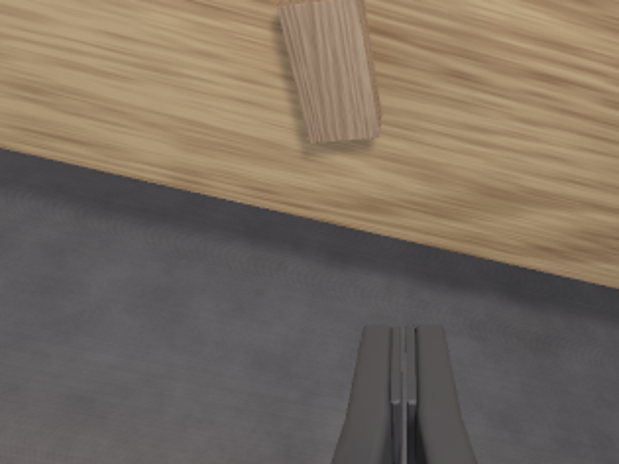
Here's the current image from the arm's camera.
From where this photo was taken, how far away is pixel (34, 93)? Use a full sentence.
From the lens, pixel (34, 93) is about 0.506m away.
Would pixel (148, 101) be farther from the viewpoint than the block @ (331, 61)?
yes
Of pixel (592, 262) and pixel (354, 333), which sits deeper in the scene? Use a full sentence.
When pixel (592, 262) and pixel (354, 333) are compared by camera distance, the farther is pixel (354, 333).
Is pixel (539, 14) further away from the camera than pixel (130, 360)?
no
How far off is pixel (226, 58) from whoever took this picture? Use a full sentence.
The range from the camera to pixel (226, 58) is 0.462m.
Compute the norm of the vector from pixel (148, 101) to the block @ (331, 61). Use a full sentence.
The Euclidean distance from pixel (148, 101) to the block @ (331, 61) measures 0.155m.
